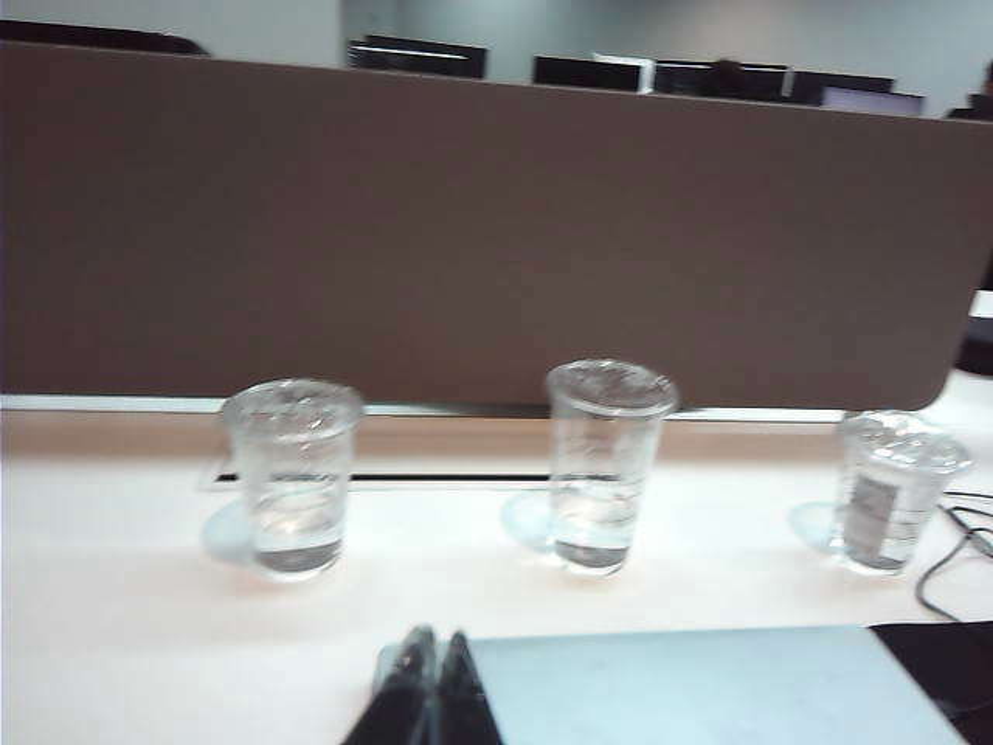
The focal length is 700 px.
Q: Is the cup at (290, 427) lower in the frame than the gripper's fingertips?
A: no
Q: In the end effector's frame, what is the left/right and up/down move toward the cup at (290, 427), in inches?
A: left 5.6 inches; down 7.1 inches
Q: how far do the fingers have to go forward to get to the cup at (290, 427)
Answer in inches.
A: 13.0 inches
